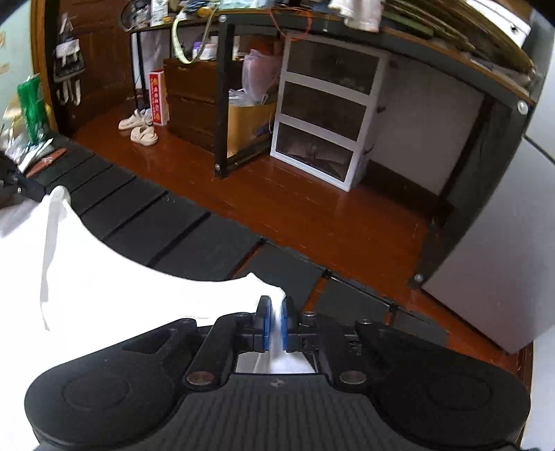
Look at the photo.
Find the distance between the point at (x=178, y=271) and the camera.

7.2 in

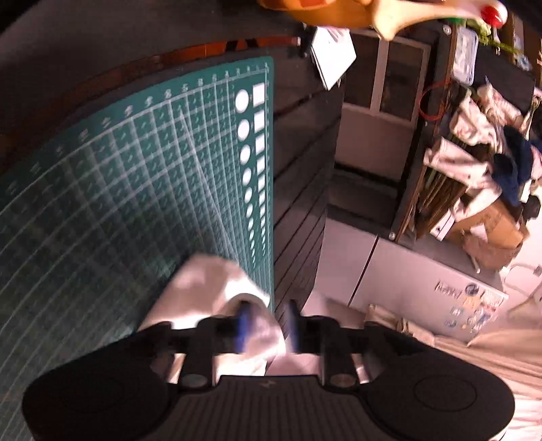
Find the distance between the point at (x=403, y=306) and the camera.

45.3 in

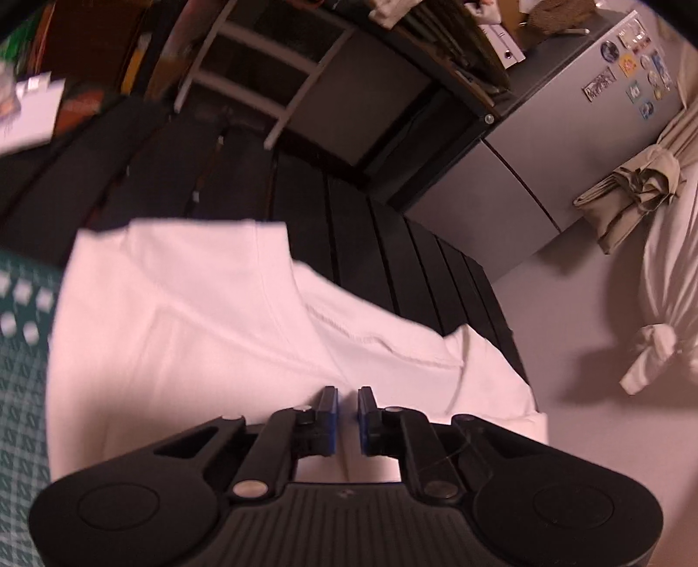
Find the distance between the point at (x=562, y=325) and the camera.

37.8 in

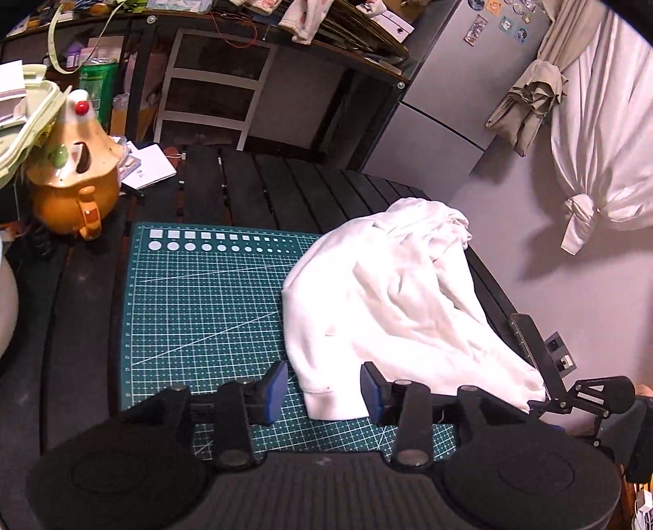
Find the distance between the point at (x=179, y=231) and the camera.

11.1 in

